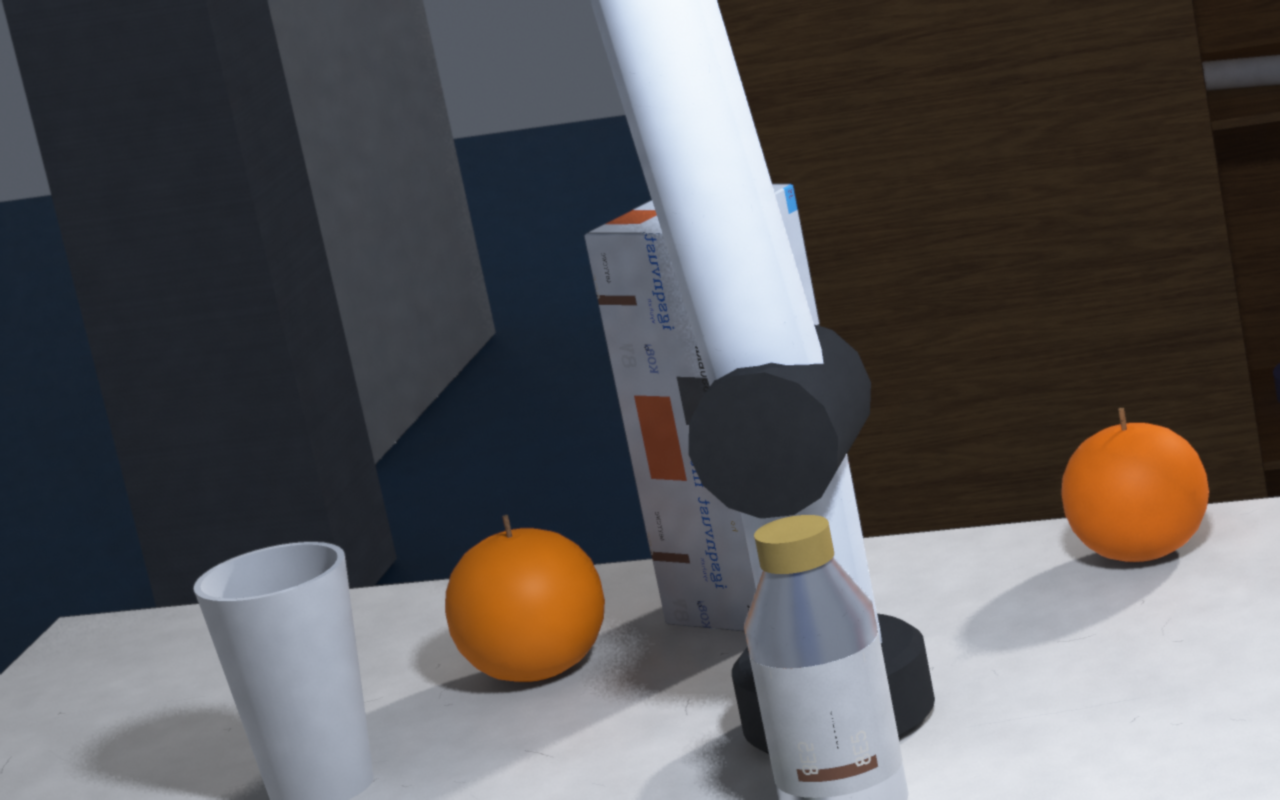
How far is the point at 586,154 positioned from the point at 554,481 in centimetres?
182.8

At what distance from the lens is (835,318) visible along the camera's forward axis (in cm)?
291.8

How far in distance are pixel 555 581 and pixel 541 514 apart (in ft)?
8.53

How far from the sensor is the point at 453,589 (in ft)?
5.13

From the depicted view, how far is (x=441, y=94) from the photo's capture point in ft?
15.96

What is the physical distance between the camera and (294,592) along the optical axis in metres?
1.45

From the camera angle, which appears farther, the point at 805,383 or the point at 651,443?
the point at 651,443

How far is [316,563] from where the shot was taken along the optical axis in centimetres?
150.2

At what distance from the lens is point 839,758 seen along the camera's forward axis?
1.35 meters

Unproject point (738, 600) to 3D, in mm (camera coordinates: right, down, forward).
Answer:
(46, 93, 1581)

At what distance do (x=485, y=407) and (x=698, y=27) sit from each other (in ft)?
10.77

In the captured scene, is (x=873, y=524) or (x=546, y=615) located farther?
(x=873, y=524)

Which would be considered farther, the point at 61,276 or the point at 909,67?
the point at 61,276

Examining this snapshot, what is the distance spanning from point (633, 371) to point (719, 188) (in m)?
0.21

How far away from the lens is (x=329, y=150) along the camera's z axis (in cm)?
443.4

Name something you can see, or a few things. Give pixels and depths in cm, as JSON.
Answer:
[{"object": "bottle", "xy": [820, 671], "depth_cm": 133.7}]

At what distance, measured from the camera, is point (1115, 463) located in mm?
1544

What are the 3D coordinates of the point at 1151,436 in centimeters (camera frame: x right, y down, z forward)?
(23.3, 1.7, 155.3)
